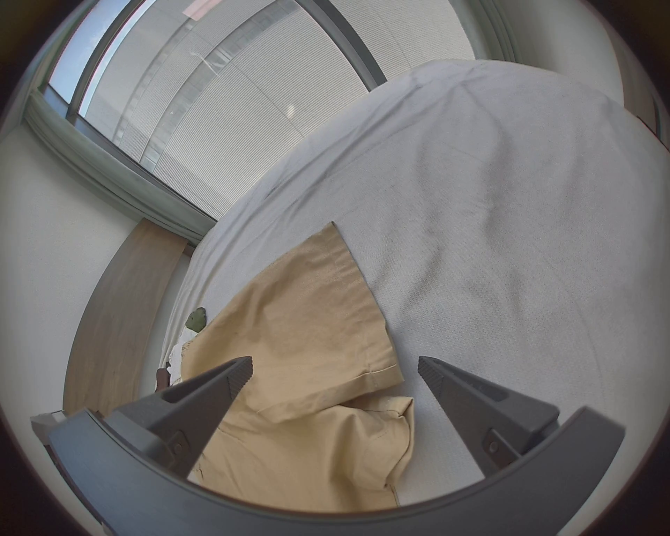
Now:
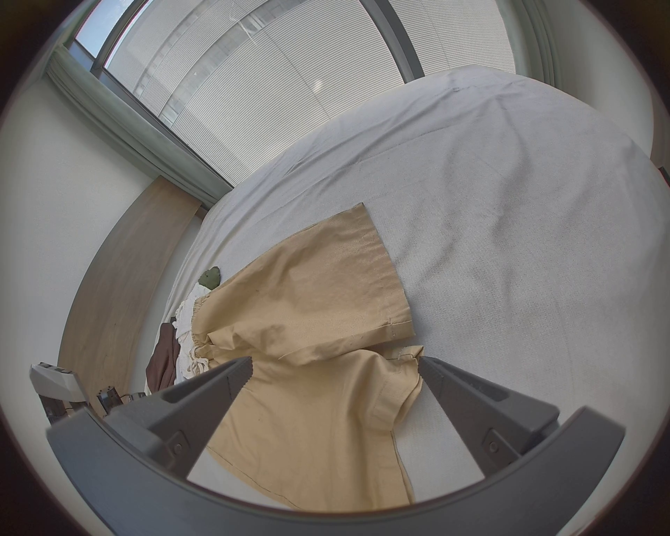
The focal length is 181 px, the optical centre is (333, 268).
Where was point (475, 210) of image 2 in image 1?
[460, 207]
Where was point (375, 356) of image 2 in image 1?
[353, 416]
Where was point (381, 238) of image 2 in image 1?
[356, 259]
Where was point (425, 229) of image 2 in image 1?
[404, 241]
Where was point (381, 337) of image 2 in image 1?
[361, 388]
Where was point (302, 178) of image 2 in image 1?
[275, 204]
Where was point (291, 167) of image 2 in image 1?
[266, 194]
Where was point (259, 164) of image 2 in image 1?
[239, 195]
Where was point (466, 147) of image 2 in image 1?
[437, 139]
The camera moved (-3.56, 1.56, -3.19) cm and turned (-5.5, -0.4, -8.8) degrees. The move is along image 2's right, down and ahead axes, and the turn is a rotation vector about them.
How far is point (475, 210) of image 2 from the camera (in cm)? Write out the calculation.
In image 1: (460, 207)
Lens distortion: too large to triangulate
Depth by eye ~ 18.6 cm
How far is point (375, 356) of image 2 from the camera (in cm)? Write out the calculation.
In image 1: (353, 416)
Lens distortion: too large to triangulate
Depth by eye ~ 14.0 cm
